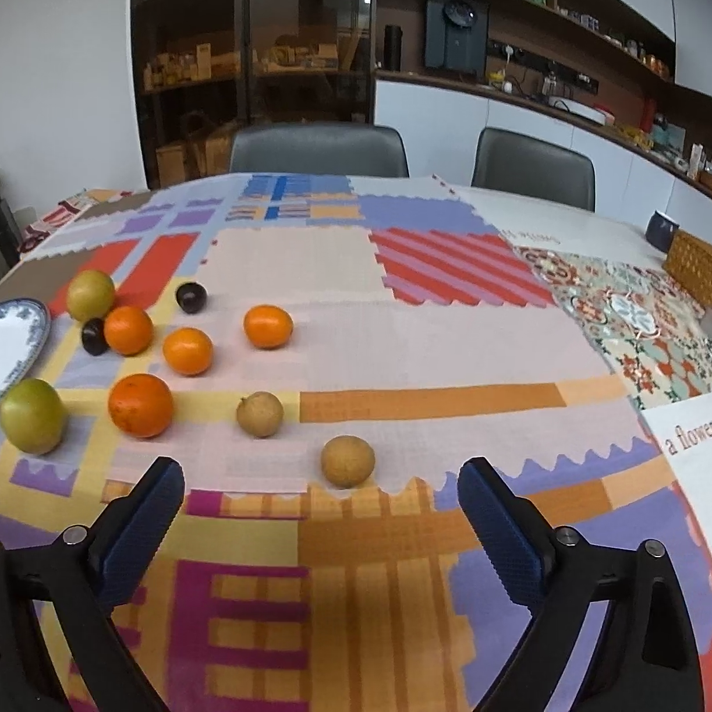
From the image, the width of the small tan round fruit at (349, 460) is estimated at 27 millimeters.
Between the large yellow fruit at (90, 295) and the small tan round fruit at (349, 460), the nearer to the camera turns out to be the small tan round fruit.
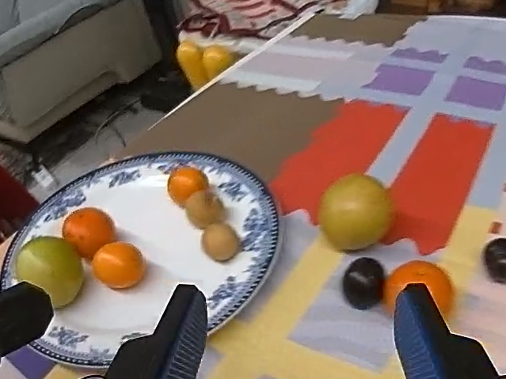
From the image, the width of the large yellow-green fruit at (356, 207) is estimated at 49 millimeters.
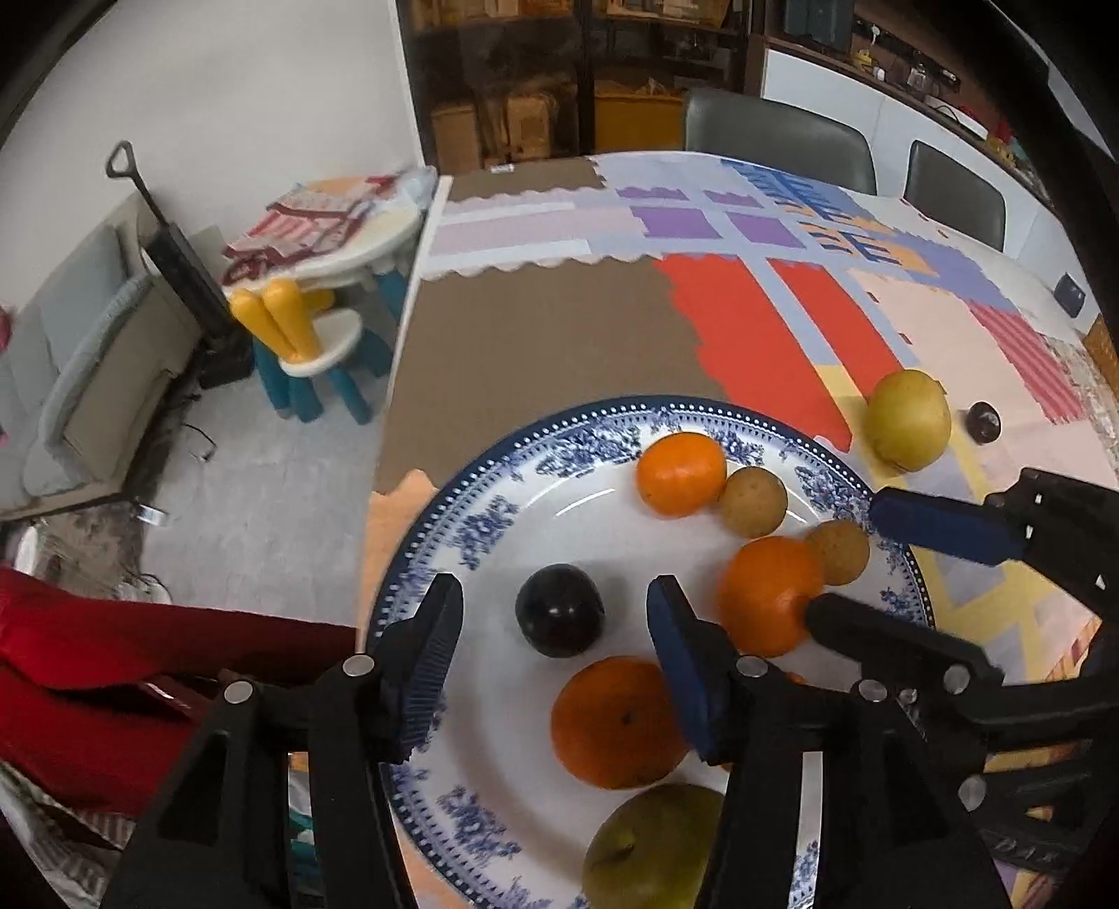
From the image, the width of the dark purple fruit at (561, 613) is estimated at 25 millimeters.
